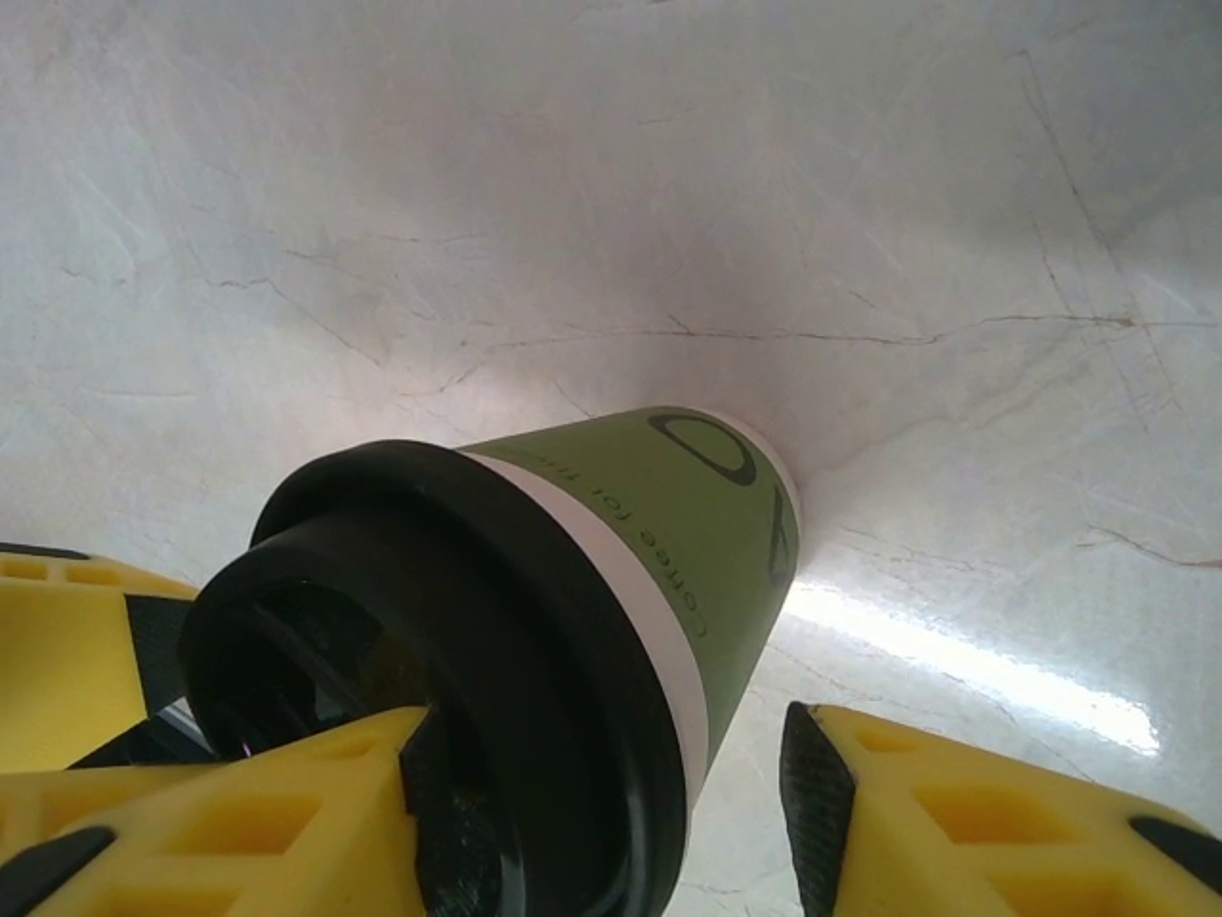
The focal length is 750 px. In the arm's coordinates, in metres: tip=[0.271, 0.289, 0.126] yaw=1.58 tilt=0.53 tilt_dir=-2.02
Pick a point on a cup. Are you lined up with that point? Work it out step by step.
Cup: pixel (669, 516)
Where the gripper would land: (619, 738)
Offset right in the picture ≈ -0.010 m, ignoring height (the point only appears right of the landing spot because of the viewpoint)
Offset up in the picture ≈ 0.017 m
Picture right, in the arm's axes = (cos(yaw), sin(yaw)) = (cos(1.58), sin(1.58)) = (-0.009, 1.000)
Picture up, in the arm's axes = (-sin(yaw), cos(yaw)) = (-1.000, -0.009)
Move = offset right × picture right + offset up × picture up = -0.010 × (-0.009, 1.000) + 0.017 × (-1.000, -0.009) = (-0.017, -0.010) m
Goal = tip + move = (0.271, 0.289) + (-0.017, -0.010) = (0.254, 0.279) m
Distance to move = √((-0.017)² + (-0.010)²) = 0.01972 m
Lined up (within 0.02 m)? 0.01972 < 0.02, so yes
